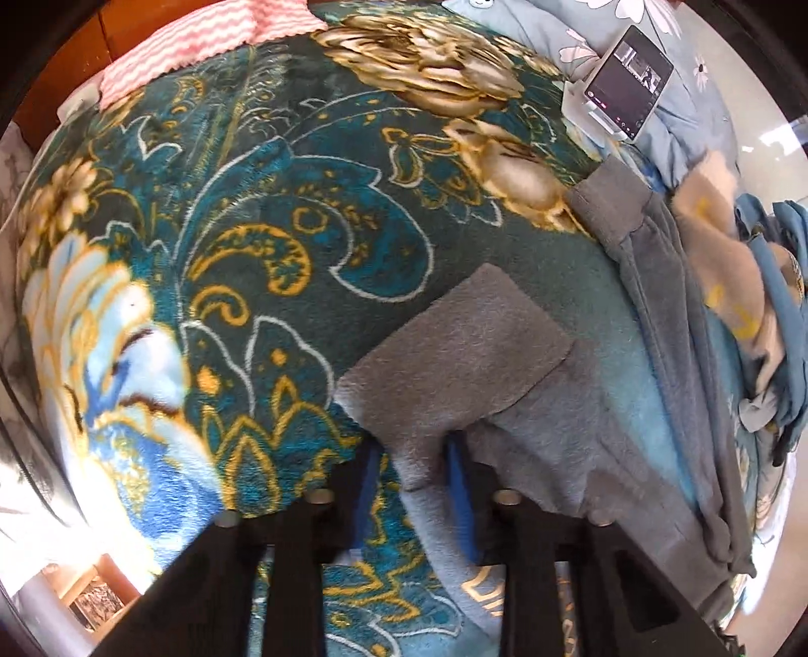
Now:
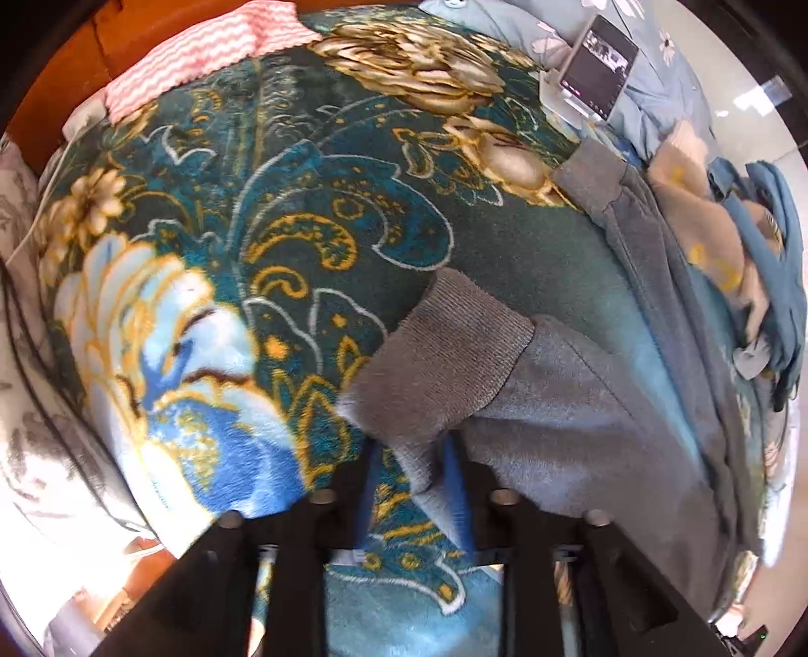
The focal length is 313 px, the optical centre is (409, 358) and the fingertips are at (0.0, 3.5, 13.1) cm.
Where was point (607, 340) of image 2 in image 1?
[604, 393]
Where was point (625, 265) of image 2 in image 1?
[637, 306]
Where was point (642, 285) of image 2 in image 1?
[654, 330]
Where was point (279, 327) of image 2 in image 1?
[213, 357]
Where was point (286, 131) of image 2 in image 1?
[260, 126]
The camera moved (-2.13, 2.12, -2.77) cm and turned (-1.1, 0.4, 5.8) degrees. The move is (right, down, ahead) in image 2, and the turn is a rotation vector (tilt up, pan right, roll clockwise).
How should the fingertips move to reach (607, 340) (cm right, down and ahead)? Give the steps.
Match in image 1: (604, 393)
Lens distortion: too large to triangulate
Depth by eye ≈ 20.0 cm
Right of the camera ≈ 14.9 cm
Down from the camera ≈ -1.3 cm
Offset = (right, down, depth) − fingertips = (14.9, -1.3, 20.0) − (0.0, 3.5, 13.1) = (14.9, -4.8, 6.9) cm
Would the fingertips close on that exact spot? no
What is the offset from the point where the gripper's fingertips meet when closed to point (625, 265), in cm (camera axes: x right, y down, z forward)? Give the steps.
Match in image 1: (637, 306)
Lens distortion: too large to triangulate
Depth by eye ≈ 22.0 cm
Right of the camera ≈ 19.2 cm
Down from the camera ≈ -8.3 cm
Offset = (right, down, depth) − fingertips = (19.2, -8.3, 22.0) − (0.0, 3.5, 13.1) = (19.2, -11.8, 8.9) cm
Would the fingertips close on that exact spot? no
